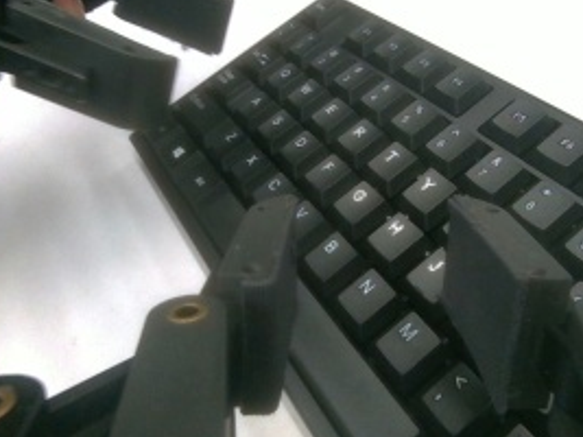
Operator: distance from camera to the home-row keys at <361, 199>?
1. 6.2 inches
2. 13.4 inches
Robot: 1.
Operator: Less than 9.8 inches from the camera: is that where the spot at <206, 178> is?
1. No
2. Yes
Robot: 2.
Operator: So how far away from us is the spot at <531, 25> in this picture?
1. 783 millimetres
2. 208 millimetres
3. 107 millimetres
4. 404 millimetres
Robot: 2.
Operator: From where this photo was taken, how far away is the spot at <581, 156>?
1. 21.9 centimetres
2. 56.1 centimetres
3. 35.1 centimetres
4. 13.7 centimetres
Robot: 4.
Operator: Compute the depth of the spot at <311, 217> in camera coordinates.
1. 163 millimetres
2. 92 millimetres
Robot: 1.
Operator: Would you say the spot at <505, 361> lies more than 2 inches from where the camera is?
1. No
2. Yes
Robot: 2.
